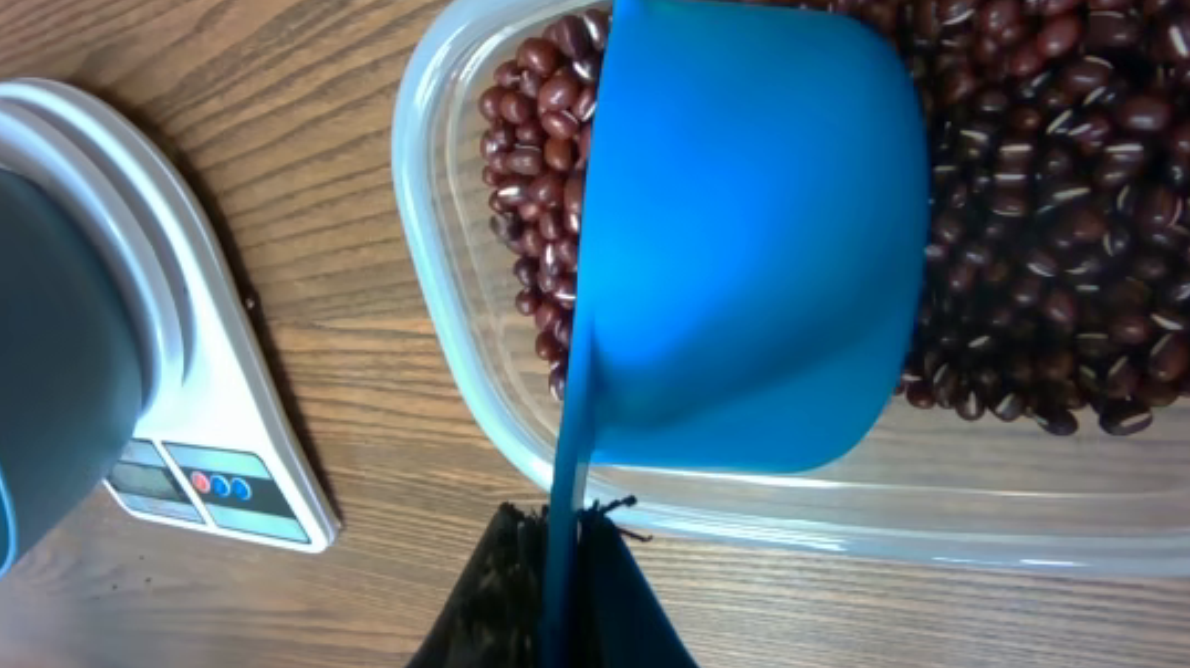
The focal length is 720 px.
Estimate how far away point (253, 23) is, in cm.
23.6
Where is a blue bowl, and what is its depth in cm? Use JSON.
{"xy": [5, 357], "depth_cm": 21.0}
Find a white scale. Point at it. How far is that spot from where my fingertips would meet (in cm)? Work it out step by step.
Where the fingertips would meet: pixel (570, 550), depth ≈ 9.5 cm
White scale: pixel (211, 476), depth ≈ 32.5 cm
Forward = object depth − fingertip depth = 32.5 − 9.5 = 23.0 cm
Right of the fingertips ≈ -16.4 cm
Down from the fingertips ≈ 5.2 cm
Distance = √(forward² + right² + down²) = √(23.0² + (-16.4)² + 5.2²) = 28.7 cm
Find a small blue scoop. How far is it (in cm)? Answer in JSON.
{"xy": [757, 197], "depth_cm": 9.8}
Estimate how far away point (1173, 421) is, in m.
0.167
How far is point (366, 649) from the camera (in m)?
0.366
